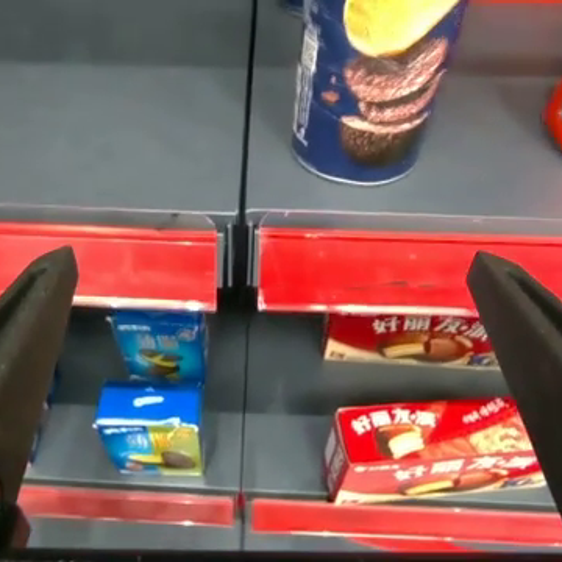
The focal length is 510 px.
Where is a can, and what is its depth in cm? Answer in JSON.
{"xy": [378, 41], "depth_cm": 19.9}
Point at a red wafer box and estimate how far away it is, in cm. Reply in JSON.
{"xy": [414, 450], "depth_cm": 46.8}
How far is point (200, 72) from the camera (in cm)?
32.6
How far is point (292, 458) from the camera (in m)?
0.561
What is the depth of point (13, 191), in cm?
25.6
